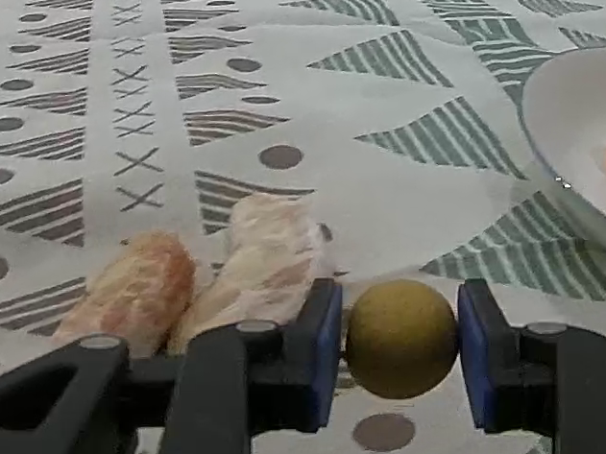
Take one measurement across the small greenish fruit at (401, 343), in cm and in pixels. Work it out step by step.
Physical size ~ 2.3 cm
Opposite edges: (401, 278), (401, 400)
Size in pixels = 400 - 278 = 122 px
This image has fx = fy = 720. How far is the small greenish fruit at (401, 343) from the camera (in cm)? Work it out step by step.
Depth = focal length * physical size / size in pixels = 720 * 2.3 / 122 = 13.6 cm
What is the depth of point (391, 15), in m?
0.465
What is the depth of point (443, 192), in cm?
30.7
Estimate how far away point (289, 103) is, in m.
0.346
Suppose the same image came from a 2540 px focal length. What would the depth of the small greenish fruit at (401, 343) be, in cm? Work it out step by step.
Depth = focal length * physical size / size in pixels = 2540 * 2.3 / 122 = 47.9 cm
